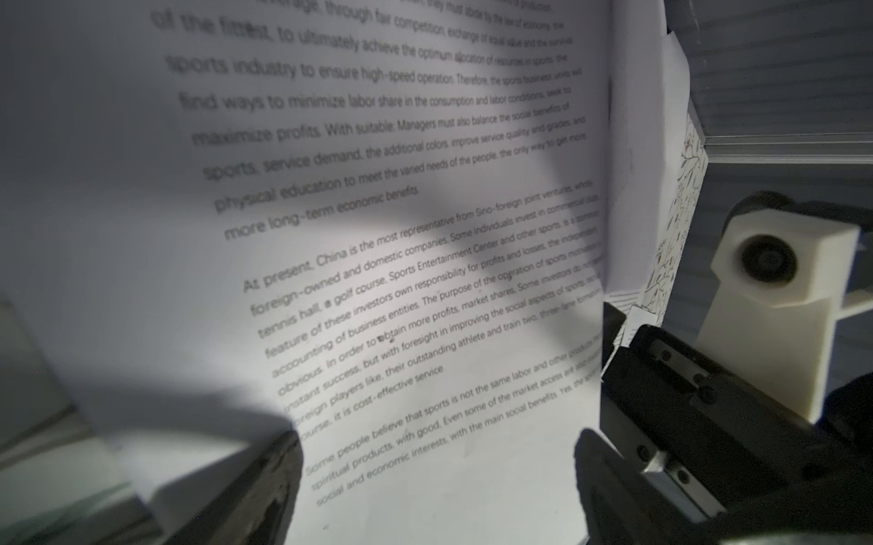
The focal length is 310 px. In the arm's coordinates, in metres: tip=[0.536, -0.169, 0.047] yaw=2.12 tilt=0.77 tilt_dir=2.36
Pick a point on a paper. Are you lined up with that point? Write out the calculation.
Paper: pixel (301, 194)
Where the gripper would land if lowered straight down: (387, 407)
Error right in the picture ≈ -0.021 m
Error up in the picture ≈ 0.071 m
Picture right, in the arm's axes = (cos(yaw), sin(yaw)) = (cos(2.12), sin(2.12)) = (-0.522, 0.853)
Picture up, in the arm's axes = (-sin(yaw), cos(yaw)) = (-0.853, -0.522)
Move = error right · picture right + error up · picture up = -0.021 · (-0.522, 0.853) + 0.071 · (-0.853, -0.522) = (-0.050, -0.055) m
Target = tip + move = (0.536, -0.169) + (-0.050, -0.055) = (0.486, -0.224) m
Length of the move = √((-0.050)² + (-0.055)²) = 0.074 m
Lined up (within 0.02 m)? 0.074 ≥ 0.02, so no
